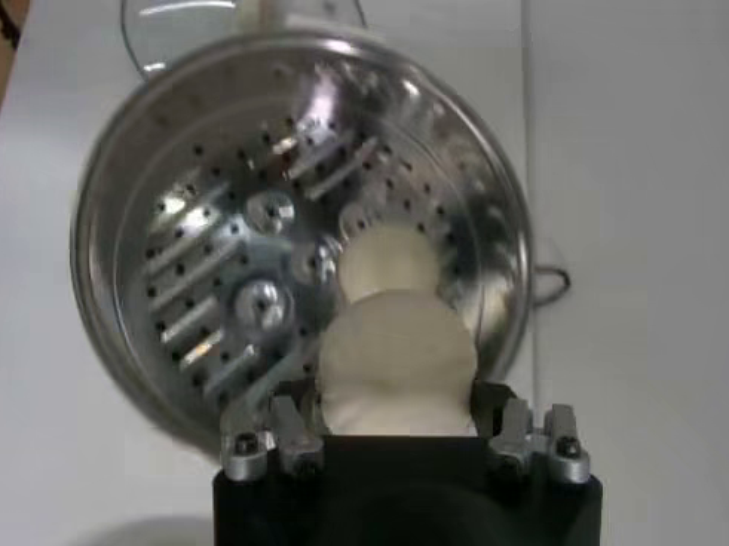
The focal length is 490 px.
- the surface at (633, 169) depth beyond the surface at (253, 68): 310 mm
- the surface at (31, 496) z distance from camera: 423 mm
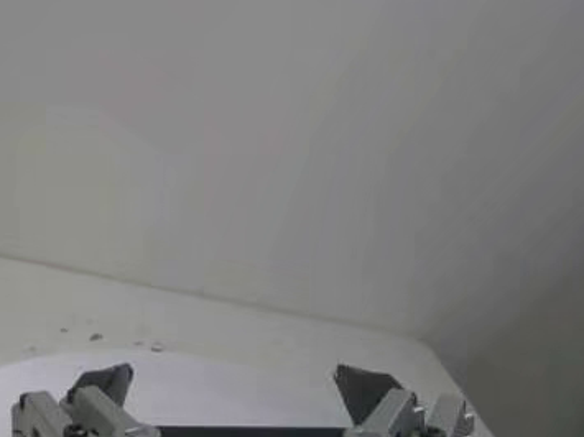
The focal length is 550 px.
- the surface at (5, 133) depth beyond the surface at (13, 312): 116 mm
- the surface at (466, 372) z distance from camera: 648 mm
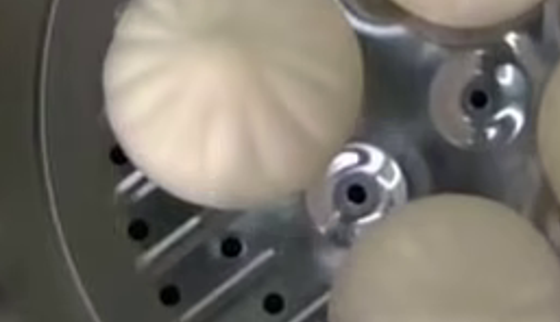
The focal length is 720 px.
- the surface at (25, 70) z distance from camera: 237 mm
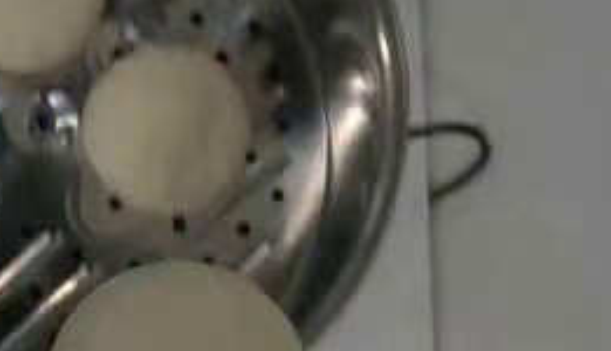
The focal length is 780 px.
- the surface at (78, 36) z distance from camera: 351 mm
